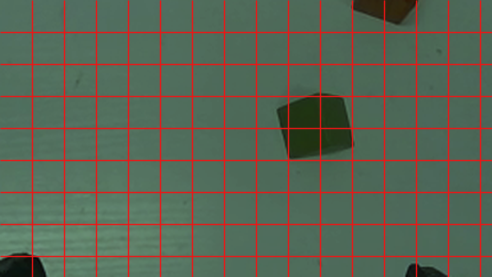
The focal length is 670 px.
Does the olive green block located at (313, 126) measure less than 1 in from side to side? no
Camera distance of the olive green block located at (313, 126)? 14.0 in
